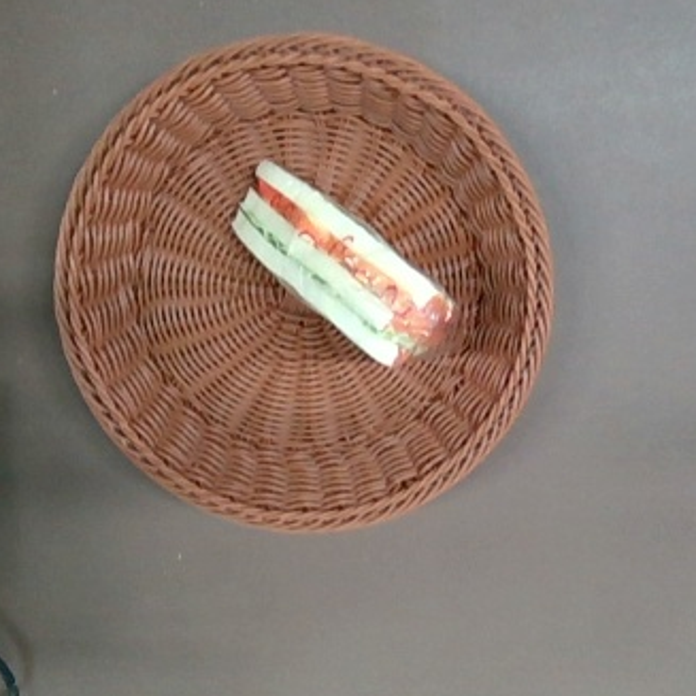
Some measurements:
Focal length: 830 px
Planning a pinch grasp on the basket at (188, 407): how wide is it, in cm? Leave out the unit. 29.1
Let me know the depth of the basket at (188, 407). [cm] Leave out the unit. 54.9
